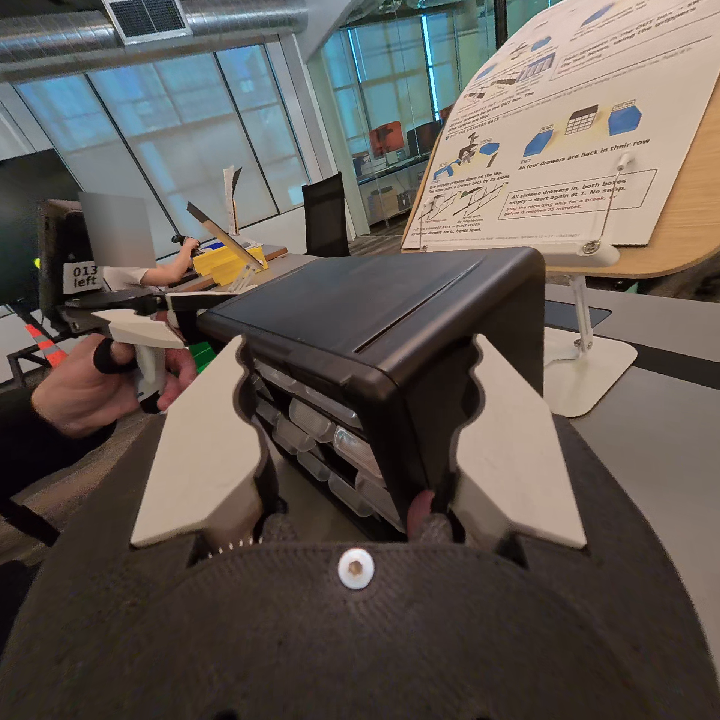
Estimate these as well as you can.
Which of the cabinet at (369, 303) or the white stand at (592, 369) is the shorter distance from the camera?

the cabinet

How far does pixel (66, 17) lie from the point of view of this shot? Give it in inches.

approximately 110.7 inches

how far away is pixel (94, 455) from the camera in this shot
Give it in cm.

approximately 188.6 centimeters

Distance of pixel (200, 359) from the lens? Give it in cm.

approximately 64.2 centimeters

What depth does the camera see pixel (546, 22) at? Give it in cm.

approximately 41.2 centimeters

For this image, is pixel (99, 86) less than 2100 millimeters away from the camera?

no

